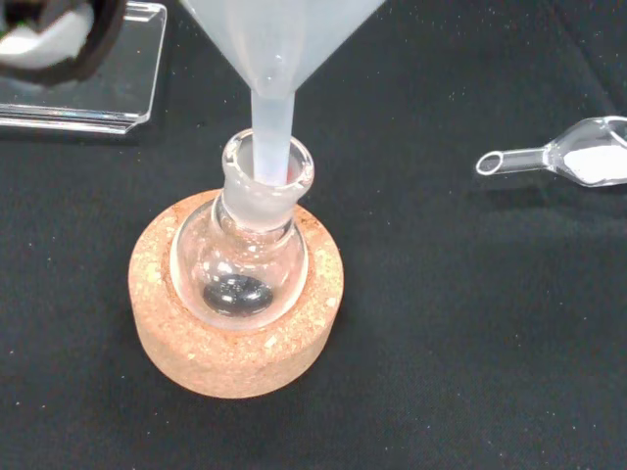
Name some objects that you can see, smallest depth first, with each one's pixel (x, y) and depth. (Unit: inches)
clear glass flask: [239, 260], 7.8 in
clear plastic tray: [119, 97], 12.0 in
glass weighing funnel: [593, 152], 12.4 in

